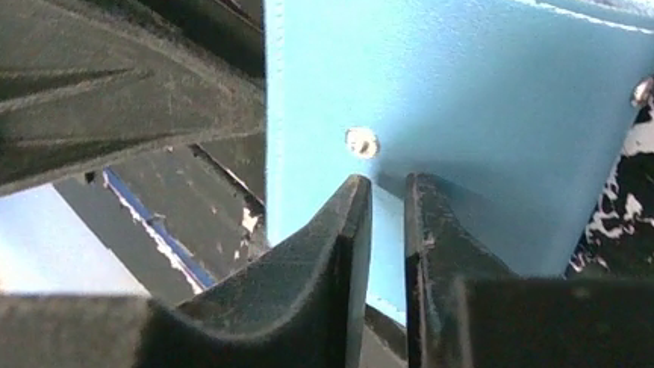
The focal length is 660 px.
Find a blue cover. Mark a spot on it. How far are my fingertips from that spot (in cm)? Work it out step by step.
Where the fingertips would meet: pixel (384, 189), depth ≈ 14.9 cm
Blue cover: pixel (442, 50), depth ≈ 12.8 cm
Forward = object depth - fingertip depth = 12.8 - 14.9 = -2.1 cm
Right of the fingertips ≈ 1.2 cm
Down from the fingertips ≈ -2.9 cm
Total distance = √(forward² + right² + down²) = √((-2.1)² + 1.2² + (-2.9)²) = 3.8 cm
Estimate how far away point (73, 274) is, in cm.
43.9
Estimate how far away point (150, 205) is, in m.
0.316
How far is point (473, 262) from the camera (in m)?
0.092
